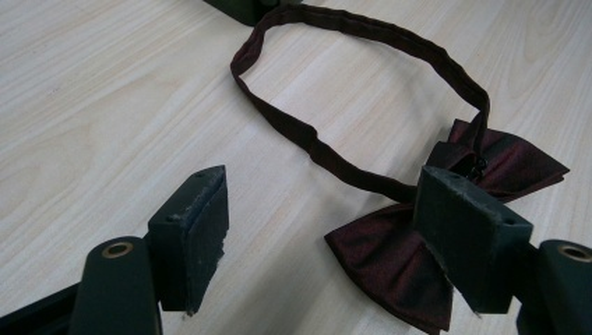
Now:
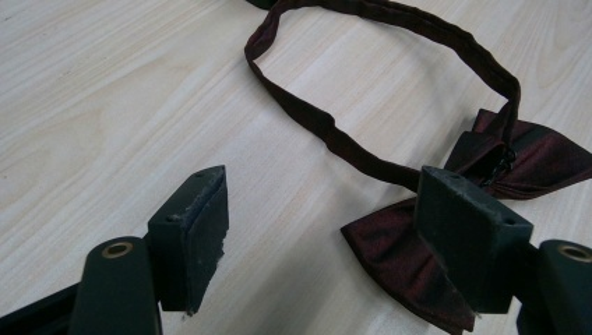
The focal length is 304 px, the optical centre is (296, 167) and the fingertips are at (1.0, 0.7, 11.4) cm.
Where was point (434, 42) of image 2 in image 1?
[412, 56]
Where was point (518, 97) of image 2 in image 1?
[487, 108]
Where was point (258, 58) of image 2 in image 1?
[244, 73]
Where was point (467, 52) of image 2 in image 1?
[441, 66]
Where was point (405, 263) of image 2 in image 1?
[385, 267]
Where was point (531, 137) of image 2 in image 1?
[501, 145]
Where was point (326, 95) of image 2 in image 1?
[309, 108]
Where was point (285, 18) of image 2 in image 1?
[270, 35]
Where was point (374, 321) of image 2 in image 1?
[358, 325]
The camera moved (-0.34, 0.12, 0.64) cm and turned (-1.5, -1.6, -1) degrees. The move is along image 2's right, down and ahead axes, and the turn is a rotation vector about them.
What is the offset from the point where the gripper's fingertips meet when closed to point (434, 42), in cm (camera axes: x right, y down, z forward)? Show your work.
In image 1: (412, 56)
Lens distortion: small
With the camera's turn undone = (412, 56) rotated by (1.5, 1.6, 1) degrees = (425, 48)
Parallax in x = 425 - 434 = -9 px, too small to triangulate
Estimated depth ≈ 19.9 cm
Right of the camera ≈ 9.2 cm
Down from the camera ≈ -8.3 cm
Offset = (right, down, depth) - fingertips = (9.2, -8.3, 19.9) - (1.0, 0.7, 11.4) = (8.2, -9.0, 8.5) cm
Between the fingers? no
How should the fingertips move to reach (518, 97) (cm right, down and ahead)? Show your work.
In image 1: (487, 108)
Lens distortion: small
With the camera's turn undone = (487, 108) rotated by (1.5, 1.6, 1) degrees = (501, 102)
Parallax in x = 501 - 518 = -17 px
Pixels from centre = 501 - 296 = 205 px
Depth = (focal length · move right - pixels from centre · move ahead) / parallax = (304 · (-0.34) - 205 · 0.64) / (-17) = (-103.36 - 131.2) / (-17) = -234.56 / (-17) = 13.8 cm
Right of the camera ≈ 10.2 cm
Down from the camera ≈ -3.3 cm
Offset = (right, down, depth) - fingertips = (10.2, -3.3, 13.8) - (1.0, 0.7, 11.4) = (9.2, -4.0, 2.4) cm
Between the fingers? no
